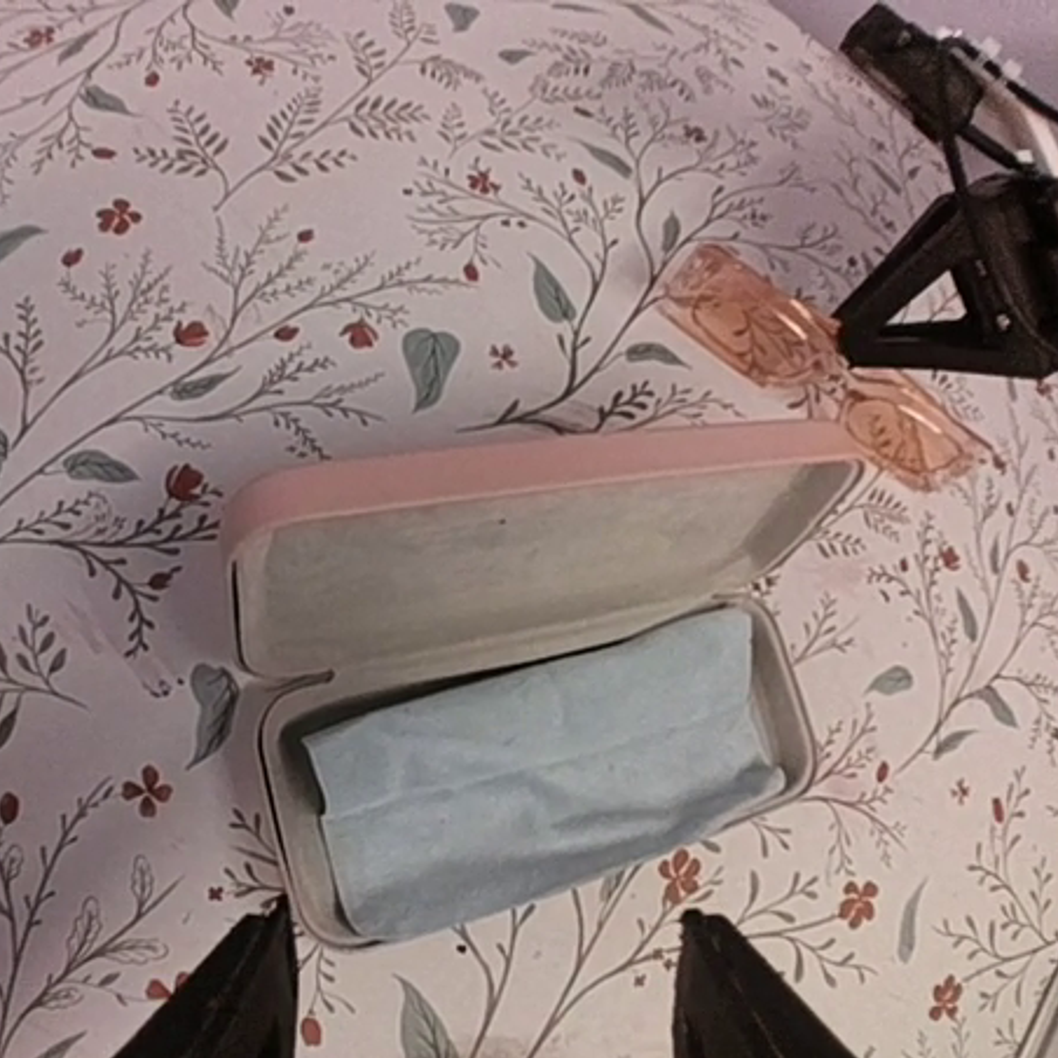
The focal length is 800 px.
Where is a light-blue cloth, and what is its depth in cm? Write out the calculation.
Position in the image: (481, 797)
Edges: (518, 670), (581, 881)
Apparent size = sqrt((581 - 518)^2 + (881 - 670)^2) = 220 px
Physical size: about 5.9 cm
Distance from the camera = focal length * physical size / apparent size = 800 * 5.9 / 220 = 21.5 cm
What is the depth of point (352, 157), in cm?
28.5
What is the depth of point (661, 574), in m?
0.22
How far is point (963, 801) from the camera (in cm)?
26.1
